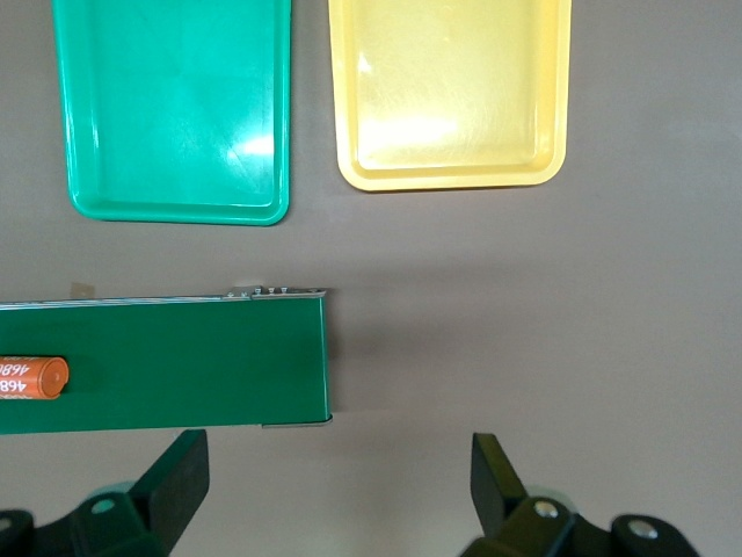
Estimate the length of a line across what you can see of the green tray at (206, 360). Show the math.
Actual size ≈ 15.0 cm
Edges: (161, 299), (165, 426)
Size in the image = √((165 − 161)² + (426 − 299)²) = 127 px
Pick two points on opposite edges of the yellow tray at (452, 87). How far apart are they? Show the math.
Actual size ≈ 26.4 cm
Edges: (335, 95), (566, 95)
Size in the image = 566 − 335 = 231 px
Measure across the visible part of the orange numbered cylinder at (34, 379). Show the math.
Actual size ≈ 4.3 cm
Edges: (34, 357), (34, 398)
Size in the image = 398 − 357 = 41 px
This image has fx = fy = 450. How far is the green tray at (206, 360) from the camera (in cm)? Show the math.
Depth = focal length × actual size ÷ size in the image = 450 × 15.0 ÷ 127 = 53.1 cm
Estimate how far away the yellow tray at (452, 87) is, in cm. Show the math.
Depth = focal length × actual size ÷ size in the image = 450 × 26.4 ÷ 231 = 51.4 cm
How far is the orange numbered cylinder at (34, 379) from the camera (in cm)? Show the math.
Depth = focal length × actual size ÷ size in the image = 450 × 4.3 ÷ 41 = 47.2 cm
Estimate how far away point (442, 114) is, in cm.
53.2
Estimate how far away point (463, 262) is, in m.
0.565
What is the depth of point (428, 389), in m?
0.594
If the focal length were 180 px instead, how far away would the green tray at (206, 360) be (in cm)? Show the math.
Depth = focal length × actual size ÷ size in the image = 180 × 15.0 ÷ 127 = 21.3 cm
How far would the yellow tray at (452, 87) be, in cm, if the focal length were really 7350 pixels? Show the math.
Depth = focal length × actual size ÷ size in the image = 7350 × 26.4 ÷ 231 = 840.0 cm
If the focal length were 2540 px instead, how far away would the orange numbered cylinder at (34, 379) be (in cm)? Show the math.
Depth = focal length × actual size ÷ size in the image = 2540 × 4.3 ÷ 41 = 266.4 cm
